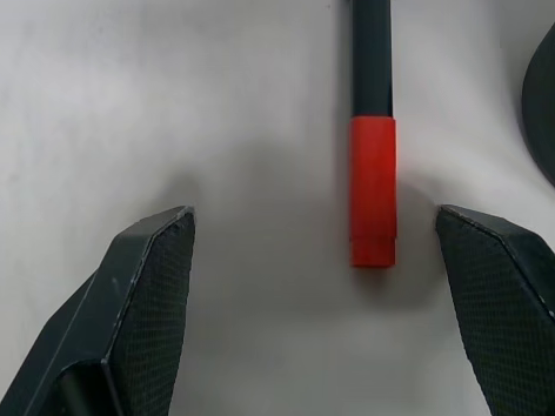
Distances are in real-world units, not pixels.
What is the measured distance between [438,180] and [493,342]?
0.038 metres

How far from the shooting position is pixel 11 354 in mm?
99

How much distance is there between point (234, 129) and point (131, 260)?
46 mm

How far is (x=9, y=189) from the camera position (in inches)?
4.28

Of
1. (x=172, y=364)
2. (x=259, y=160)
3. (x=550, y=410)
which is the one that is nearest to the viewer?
(x=550, y=410)

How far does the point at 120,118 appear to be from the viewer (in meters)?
0.111

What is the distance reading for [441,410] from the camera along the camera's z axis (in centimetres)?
9.0

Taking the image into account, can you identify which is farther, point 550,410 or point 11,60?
point 11,60

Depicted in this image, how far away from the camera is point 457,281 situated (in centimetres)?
9.4

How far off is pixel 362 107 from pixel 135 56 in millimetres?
58

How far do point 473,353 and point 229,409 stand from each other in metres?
0.047

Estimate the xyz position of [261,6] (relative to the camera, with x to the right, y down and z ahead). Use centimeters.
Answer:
(-0.4, -5.2, 11.6)

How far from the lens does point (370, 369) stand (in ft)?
0.310

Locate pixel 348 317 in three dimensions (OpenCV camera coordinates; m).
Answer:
(0.015, 0.023, 0.097)

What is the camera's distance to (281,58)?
0.369 feet

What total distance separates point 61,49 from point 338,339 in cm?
9.8

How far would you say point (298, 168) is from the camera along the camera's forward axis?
0.106m

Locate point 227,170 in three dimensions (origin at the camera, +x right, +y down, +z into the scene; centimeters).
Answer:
(-1.1, -0.9, 10.6)

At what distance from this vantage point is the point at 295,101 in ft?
0.360

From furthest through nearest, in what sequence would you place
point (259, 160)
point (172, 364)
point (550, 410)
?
1. point (259, 160)
2. point (172, 364)
3. point (550, 410)

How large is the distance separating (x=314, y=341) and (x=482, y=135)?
0.061m

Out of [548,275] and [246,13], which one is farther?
[246,13]
